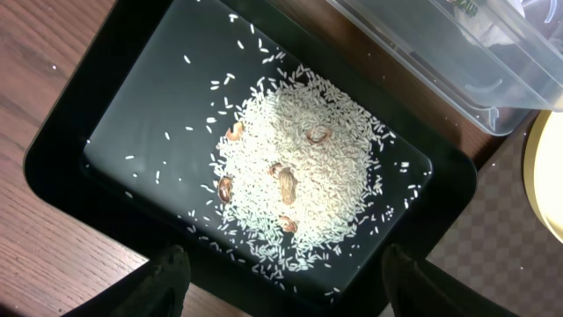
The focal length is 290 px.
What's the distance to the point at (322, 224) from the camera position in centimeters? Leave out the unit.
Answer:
24.2
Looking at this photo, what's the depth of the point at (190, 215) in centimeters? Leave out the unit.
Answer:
23.3
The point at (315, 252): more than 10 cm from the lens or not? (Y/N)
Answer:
Y
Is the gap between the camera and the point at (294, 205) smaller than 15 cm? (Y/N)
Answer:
N
